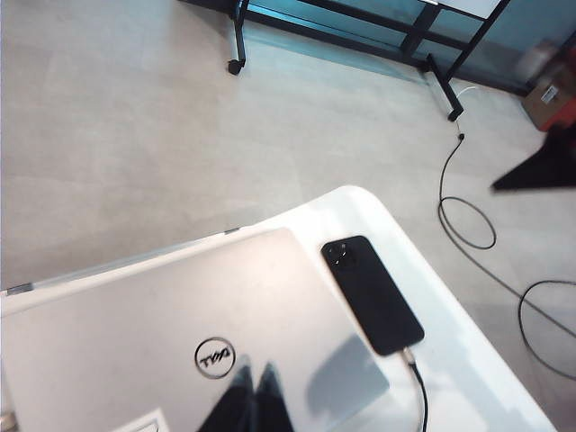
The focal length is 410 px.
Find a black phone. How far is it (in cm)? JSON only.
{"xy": [371, 293], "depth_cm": 53.0}
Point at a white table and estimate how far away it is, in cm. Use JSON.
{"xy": [467, 379], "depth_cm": 51.6}
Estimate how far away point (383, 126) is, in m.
2.047
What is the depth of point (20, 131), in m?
1.285
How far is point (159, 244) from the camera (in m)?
1.230
